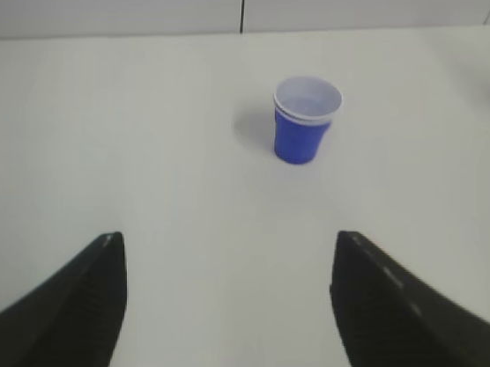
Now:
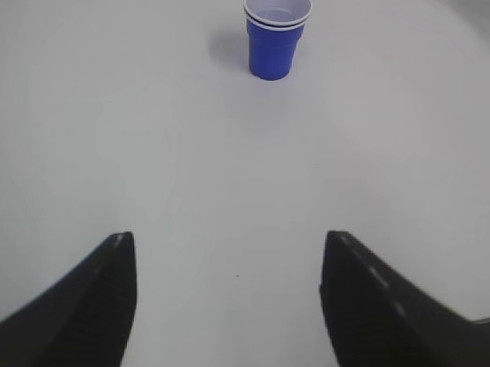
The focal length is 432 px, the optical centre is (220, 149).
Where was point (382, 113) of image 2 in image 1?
[410, 213]
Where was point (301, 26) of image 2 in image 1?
[330, 121]
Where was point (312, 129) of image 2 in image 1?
[335, 226]
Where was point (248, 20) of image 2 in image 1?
[277, 111]
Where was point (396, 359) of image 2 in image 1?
on the gripper
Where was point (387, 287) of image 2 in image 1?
on the gripper
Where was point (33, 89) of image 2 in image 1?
[57, 159]
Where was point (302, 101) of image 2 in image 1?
[326, 192]
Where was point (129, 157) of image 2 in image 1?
[145, 243]
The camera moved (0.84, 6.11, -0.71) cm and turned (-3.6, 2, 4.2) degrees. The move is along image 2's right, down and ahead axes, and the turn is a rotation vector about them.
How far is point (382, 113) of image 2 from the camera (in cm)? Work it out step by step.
Match in image 1: (410, 213)
Lens distortion: small
Corrected for the turn = (410, 213) rotated by (3.6, -2, -4.2) degrees = (394, 172)
Parallax in y = 172 − 113 = 59 px
Pixels from centre = 172 − 149 = 23 px
Depth = (focal length × move down − pixels from centre × move ahead) / parallax = (432 × 6.11 − 23 × (-0.71)) / 59 = (2639.52 − (-16.33)) / 59 = 2655.85 / 59 = 45.0 cm
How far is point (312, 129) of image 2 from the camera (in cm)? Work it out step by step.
Match in image 1: (335, 226)
Lens distortion: small
Corrected for the turn = (335, 226) rotated by (3.6, -2, -4.2) degrees = (322, 190)
Parallax in y = 190 − 129 = 61 px
Pixels from centre = 190 − 149 = 41 px
Depth = (focal length × move down − pixels from centre × move ahead) / parallax = (432 × 6.11 − 41 × (-0.71)) / 61 = (2639.52 − (-29.11)) / 61 = 2668.63 / 61 = 43.7 cm
